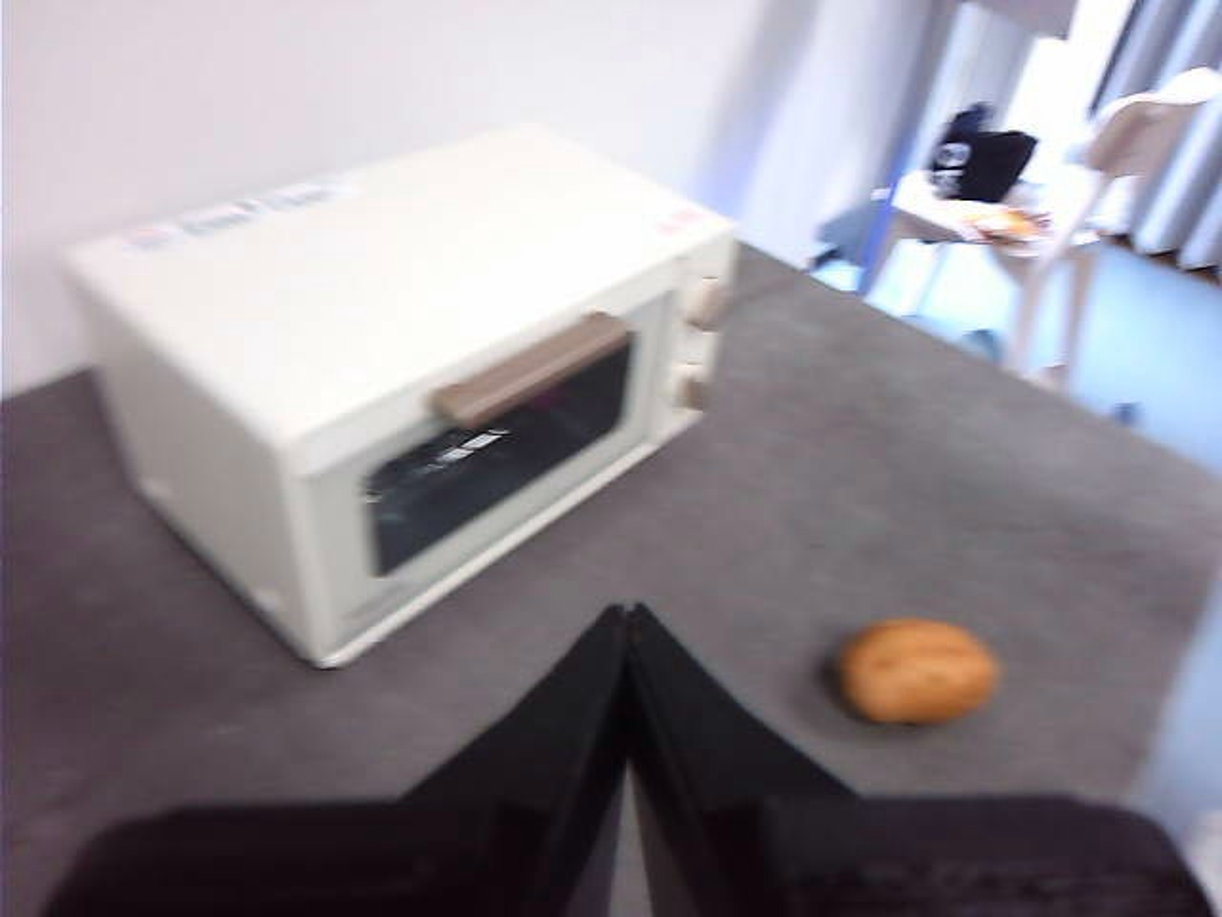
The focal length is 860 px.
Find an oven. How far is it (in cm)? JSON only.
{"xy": [411, 363], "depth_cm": 43.6}
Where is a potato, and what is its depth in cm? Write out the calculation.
Position in the image: (919, 671)
Opposite edges: (835, 671), (1001, 671)
Span in pixels = 1001 - 835 = 166 px
Actual span: about 10.0 cm
Depth = focal length * actual span / span in pixels = 860 * 10.0 / 166 = 51.8 cm
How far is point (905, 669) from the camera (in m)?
0.522
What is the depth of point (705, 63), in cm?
116.9
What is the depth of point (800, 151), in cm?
152.8
